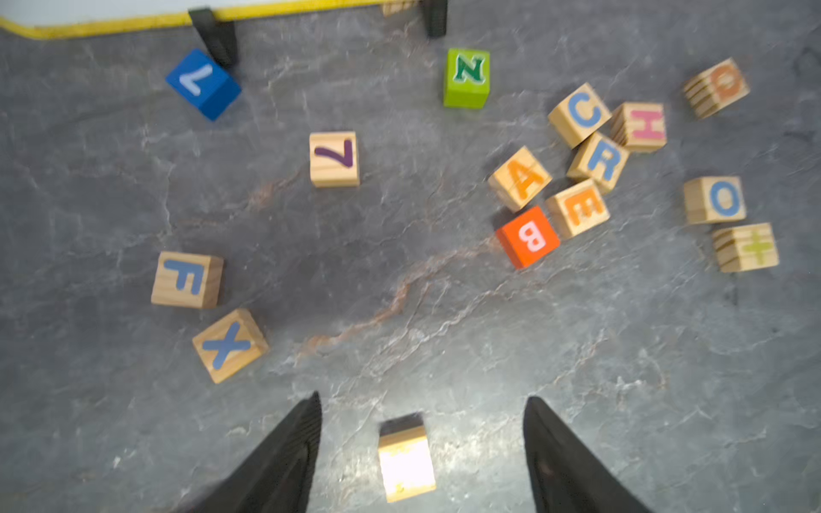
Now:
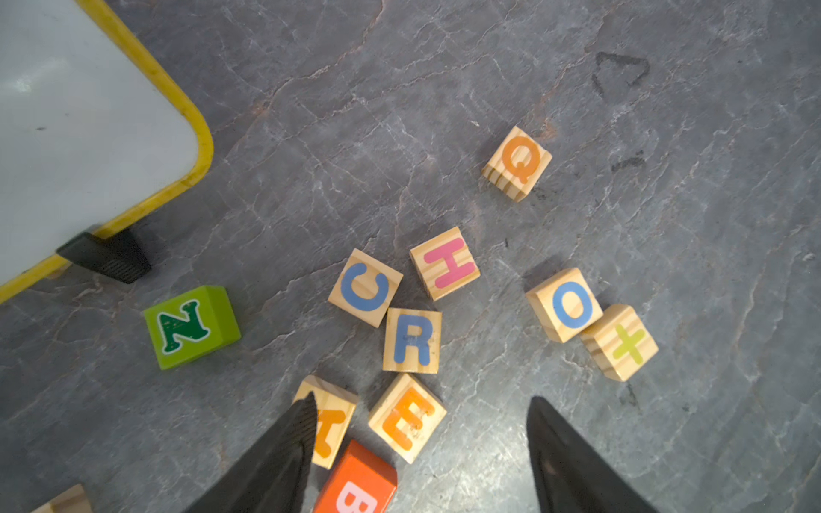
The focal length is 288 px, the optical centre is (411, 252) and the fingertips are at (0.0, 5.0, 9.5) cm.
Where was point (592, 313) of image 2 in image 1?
[738, 211]
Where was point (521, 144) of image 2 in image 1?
[728, 72]
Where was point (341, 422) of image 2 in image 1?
[539, 184]
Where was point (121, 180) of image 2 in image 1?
out of view
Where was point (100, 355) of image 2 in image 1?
[393, 74]
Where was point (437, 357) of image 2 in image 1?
[615, 180]
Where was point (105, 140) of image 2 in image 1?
out of view
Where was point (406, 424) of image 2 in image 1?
[580, 209]
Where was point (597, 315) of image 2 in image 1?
[741, 215]
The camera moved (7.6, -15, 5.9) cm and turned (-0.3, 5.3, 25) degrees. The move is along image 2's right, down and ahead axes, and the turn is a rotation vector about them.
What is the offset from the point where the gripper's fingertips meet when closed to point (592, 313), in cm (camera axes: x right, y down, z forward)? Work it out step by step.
Same point in image 1: (738, 211)
Lens distortion: small
Without the rotation = (738, 211) rotated by (0.3, -5.3, -25) degrees = (641, 96)
Disparity in y = 96 - 313 = -217 px
Pixels from centre = 96 - 252 = -156 px
Depth = (focal length · move down - pixels from centre · move ahead) / disparity = (288 · (-15) - (-156) · 5.9) / (-217) = (-4320 - (-920.4)) / (-217) = -3399.6 / (-217) = 15.7 cm
Right of the camera ≈ 9.9 cm
Down from the camera ≈ 3.1 cm
Offset = (right, down, depth) - fingertips = (9.9, 3.1, 15.7) - (0.0, 5.0, 9.5) = (9.9, -1.9, 6.2) cm
Would closing now pinch that exact spot? no
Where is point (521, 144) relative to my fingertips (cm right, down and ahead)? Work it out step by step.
Same point in image 1: (728, 72)
Lens distortion: small
Without the rotation = (728, 72) rotated by (0.3, -5.3, -25) degrees = (582, -20)
Disparity in y = -20 - 144 = -164 px
Pixels from centre = -20 - 252 = -272 px
Depth = (focal length · move down - pixels from centre · move ahead) / disparity = (288 · (-15) - (-272) · 5.9) / (-164) = (-4320 - (-1604.8)) / (-164) = -2715.2 / (-164) = 16.6 cm
Right of the camera ≈ 6.3 cm
Down from the camera ≈ -5.9 cm
Offset = (right, down, depth) - fingertips = (6.3, -5.9, 16.6) - (0.0, 5.0, 9.5) = (6.3, -10.9, 7.1) cm
Would closing now pinch that exact spot? no
